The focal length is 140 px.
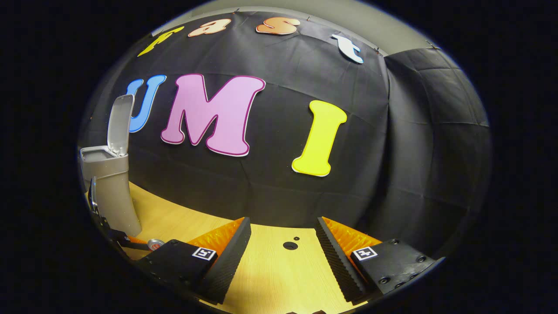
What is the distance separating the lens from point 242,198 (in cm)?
49.5

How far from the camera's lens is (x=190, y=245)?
0.065 meters

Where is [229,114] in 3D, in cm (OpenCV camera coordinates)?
(-16.7, -17.1, 41.0)

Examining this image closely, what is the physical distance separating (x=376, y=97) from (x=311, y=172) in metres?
0.559

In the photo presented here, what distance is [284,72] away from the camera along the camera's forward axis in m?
0.411

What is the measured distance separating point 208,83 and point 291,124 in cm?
34.6

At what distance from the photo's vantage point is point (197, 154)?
0.425 metres

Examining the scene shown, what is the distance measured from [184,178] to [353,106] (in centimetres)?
76.3

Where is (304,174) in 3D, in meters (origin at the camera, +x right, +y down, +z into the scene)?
(0.086, 0.059, 0.509)

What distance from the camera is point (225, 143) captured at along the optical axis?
43.2cm

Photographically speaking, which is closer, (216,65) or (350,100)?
(216,65)

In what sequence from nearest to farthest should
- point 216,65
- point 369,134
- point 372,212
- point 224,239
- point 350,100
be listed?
point 224,239 < point 216,65 < point 350,100 < point 369,134 < point 372,212

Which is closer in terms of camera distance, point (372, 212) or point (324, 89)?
point (324, 89)

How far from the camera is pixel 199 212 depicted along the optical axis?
19.05 inches

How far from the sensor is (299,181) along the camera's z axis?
1.680 feet

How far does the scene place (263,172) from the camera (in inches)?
18.92

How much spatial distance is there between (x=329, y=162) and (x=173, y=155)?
600 millimetres

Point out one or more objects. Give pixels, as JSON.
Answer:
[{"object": "bin", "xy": [111, 187]}]
